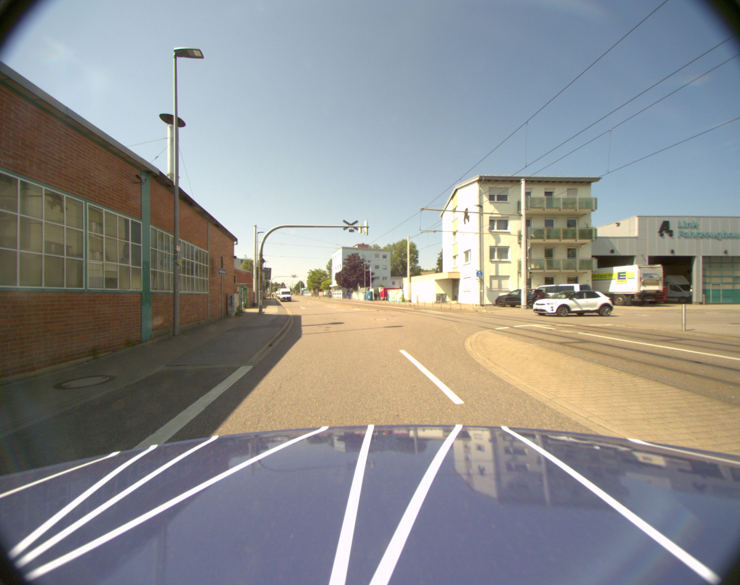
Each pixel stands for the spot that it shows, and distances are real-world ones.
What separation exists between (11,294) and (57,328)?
3.29 ft

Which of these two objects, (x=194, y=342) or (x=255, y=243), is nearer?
(x=194, y=342)

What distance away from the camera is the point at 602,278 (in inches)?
994

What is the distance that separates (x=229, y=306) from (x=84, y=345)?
994 cm

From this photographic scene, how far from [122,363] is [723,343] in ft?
54.6

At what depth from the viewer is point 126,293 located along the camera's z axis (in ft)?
23.7

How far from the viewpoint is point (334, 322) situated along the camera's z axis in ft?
46.6

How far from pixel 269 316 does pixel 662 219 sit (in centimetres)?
3688

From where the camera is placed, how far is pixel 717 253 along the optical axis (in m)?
25.3

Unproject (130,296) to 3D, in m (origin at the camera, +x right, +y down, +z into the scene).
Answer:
(-6.53, 0.02, 7.06)

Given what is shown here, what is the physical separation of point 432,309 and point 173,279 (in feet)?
65.7

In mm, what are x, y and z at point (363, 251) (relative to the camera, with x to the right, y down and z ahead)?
(-2401, -12775, 75283)

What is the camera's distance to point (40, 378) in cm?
497

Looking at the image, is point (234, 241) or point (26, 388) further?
point (234, 241)

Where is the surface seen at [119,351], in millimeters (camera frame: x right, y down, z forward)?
(-6508, 1441, 6708)

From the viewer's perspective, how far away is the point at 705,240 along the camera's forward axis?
2544cm

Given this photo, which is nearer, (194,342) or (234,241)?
(194,342)

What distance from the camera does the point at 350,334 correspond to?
10059 mm

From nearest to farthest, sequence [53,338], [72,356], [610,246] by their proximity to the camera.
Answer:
[53,338]
[72,356]
[610,246]

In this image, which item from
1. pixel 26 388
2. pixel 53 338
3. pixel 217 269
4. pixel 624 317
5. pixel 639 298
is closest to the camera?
pixel 26 388

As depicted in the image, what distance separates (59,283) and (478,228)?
25.6m

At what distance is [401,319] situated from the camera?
1533cm

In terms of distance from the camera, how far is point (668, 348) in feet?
23.0
